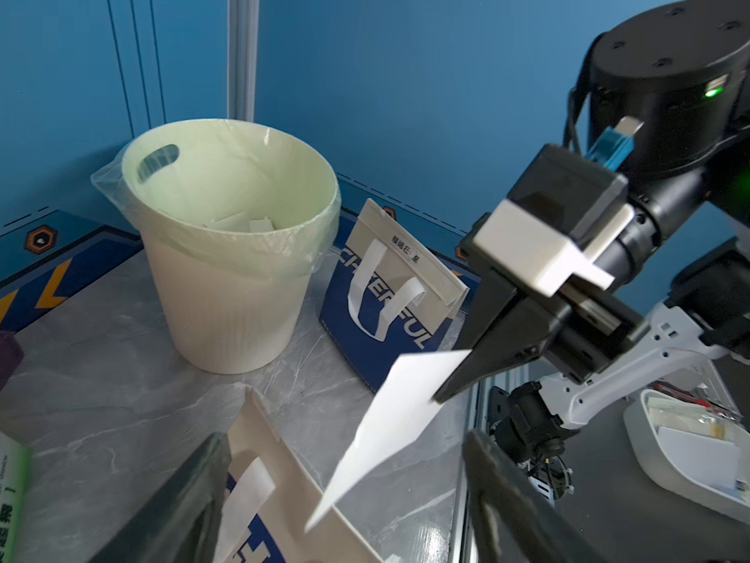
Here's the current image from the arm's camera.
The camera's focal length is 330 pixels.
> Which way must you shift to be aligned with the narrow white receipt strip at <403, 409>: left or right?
Hmm, right.
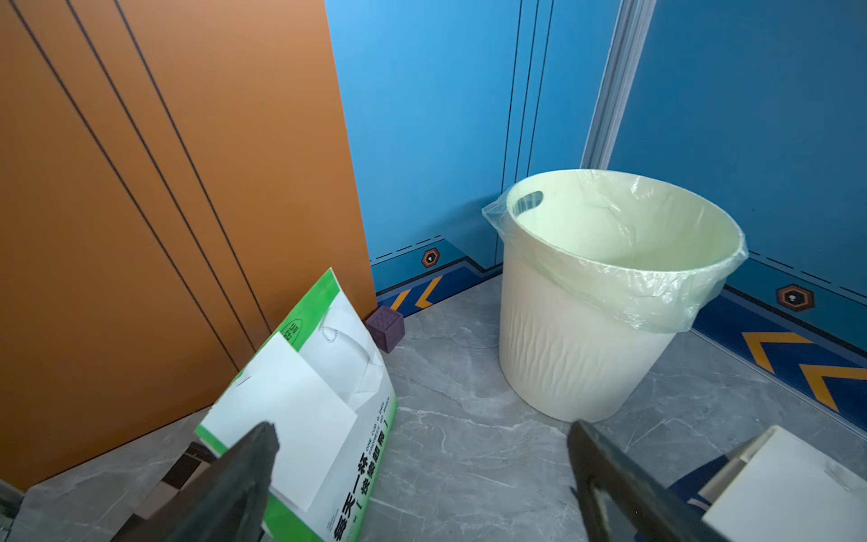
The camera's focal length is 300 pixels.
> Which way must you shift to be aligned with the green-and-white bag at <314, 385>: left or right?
Hmm, left.
